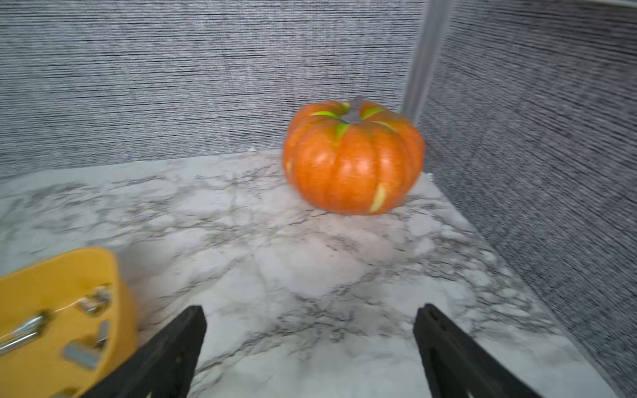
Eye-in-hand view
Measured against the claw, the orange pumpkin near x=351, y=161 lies right.
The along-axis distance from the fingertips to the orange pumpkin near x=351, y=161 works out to 21.4 cm.
